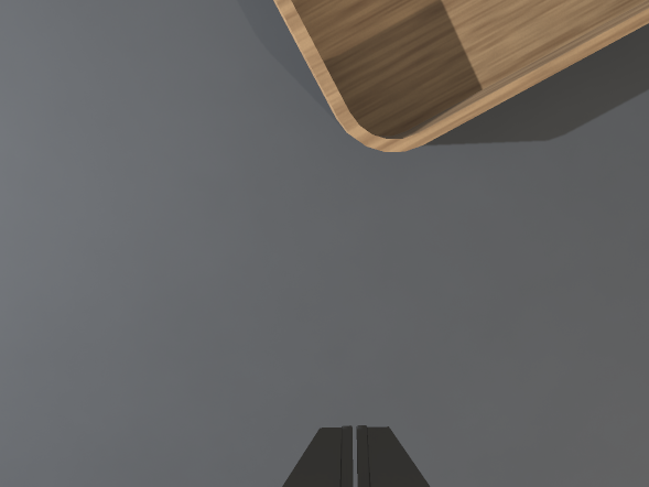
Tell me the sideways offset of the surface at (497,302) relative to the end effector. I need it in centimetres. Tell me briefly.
Approximately 8.6 cm right.
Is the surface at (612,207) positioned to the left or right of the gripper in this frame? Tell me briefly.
My answer: right.
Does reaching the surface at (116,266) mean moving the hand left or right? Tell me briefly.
Looks like left.
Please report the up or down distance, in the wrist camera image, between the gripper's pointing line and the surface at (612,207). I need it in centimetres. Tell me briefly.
I'd say 1.5 cm up.
